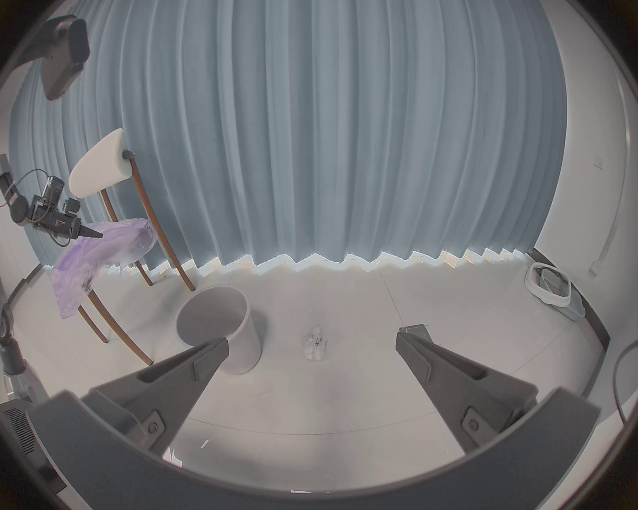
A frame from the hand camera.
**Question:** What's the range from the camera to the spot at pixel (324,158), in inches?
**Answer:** 26.1 in.

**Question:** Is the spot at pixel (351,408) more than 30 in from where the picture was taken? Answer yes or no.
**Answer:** No.

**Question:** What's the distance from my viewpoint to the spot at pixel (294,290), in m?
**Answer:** 0.785 m.

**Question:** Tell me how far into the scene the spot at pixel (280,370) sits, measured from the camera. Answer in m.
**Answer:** 0.497 m.

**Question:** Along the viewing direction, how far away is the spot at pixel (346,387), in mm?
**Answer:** 453 mm.

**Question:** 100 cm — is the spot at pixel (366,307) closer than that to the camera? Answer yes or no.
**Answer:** Yes.

